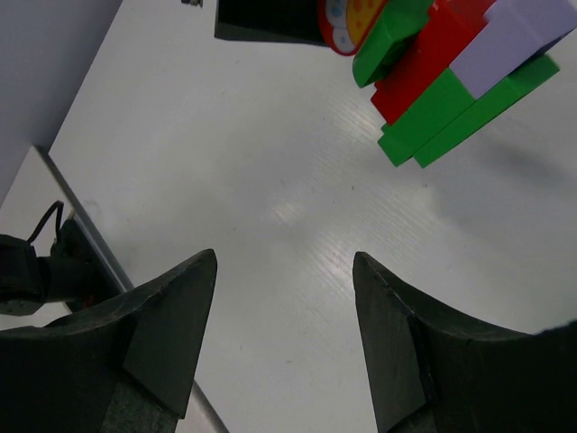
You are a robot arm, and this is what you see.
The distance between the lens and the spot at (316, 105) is 35.0 cm.
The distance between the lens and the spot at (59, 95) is 61.9 cm.
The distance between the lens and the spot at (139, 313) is 8.1 cm.
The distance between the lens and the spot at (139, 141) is 48.8 cm.
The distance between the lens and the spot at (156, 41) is 48.9 cm.
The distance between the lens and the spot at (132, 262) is 47.1 cm.
